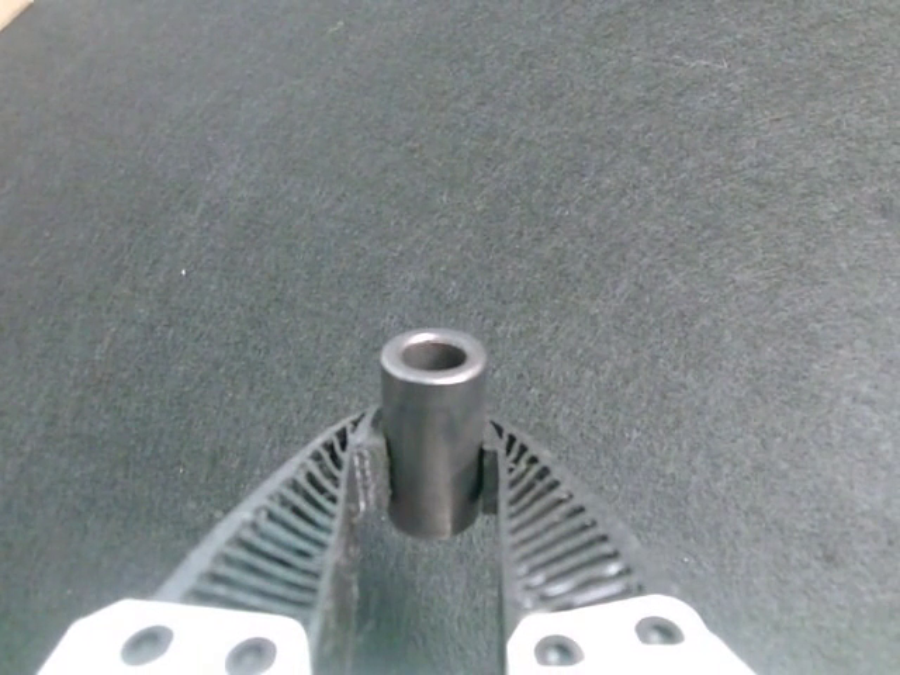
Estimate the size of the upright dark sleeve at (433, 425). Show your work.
Actual size ≈ 4.2 cm
Edge pixels: (433, 329), (433, 537)
Apparent size = 537 - 329 = 208 px
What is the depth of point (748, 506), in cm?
16.9
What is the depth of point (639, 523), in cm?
17.1
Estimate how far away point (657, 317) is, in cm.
19.8
